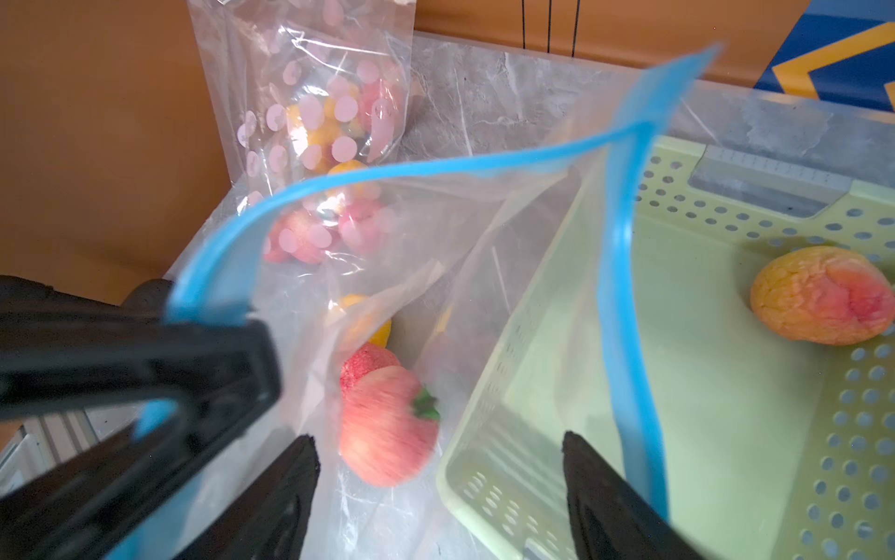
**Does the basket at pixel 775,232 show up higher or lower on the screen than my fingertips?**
higher

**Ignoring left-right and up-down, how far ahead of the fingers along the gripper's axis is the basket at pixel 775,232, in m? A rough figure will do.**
0.17 meters

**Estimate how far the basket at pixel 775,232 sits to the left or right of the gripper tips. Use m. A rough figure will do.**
right: 0.26 meters

